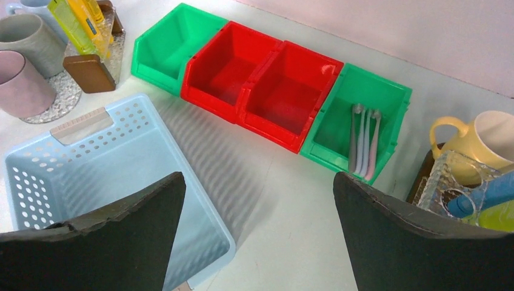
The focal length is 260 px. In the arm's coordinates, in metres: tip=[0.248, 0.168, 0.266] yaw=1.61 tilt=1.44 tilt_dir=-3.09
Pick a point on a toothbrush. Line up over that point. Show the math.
Toothbrush: at (377, 115)
Where the gripper would land: (263, 254)
Offset right in the image ≈ 0.209 m
Offset up in the image ≈ 0.236 m
Image right, in the arm's axes = (cos(yaw), sin(yaw)) = (cos(1.61), sin(1.61)) = (-0.039, 0.999)
Image up, in the arm's axes = (-sin(yaw), cos(yaw)) = (-0.999, -0.039)
Move = offset right × image right + offset up × image up = 0.209 × (-0.039, 0.999) + 0.236 × (-0.999, -0.039) = (-0.244, 0.200) m
New position = tip + move = (0.248, 0.168) + (-0.244, 0.200) = (0.004, 0.368) m
Distance to move = √((-0.244)² + 0.200²) = 0.315 m
Already lined up (within 0.02 m)? 0.315 ≥ 0.02, so no
